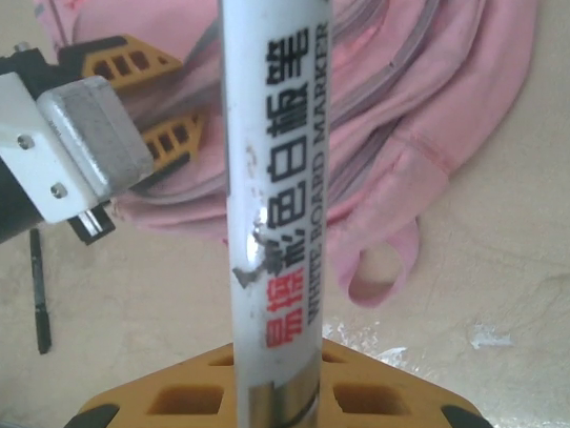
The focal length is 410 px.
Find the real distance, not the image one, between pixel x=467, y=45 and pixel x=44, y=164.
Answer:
0.213 m
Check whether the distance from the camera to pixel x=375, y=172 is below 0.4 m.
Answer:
yes
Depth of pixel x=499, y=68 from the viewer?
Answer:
0.223 m
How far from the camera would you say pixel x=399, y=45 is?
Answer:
0.226 m
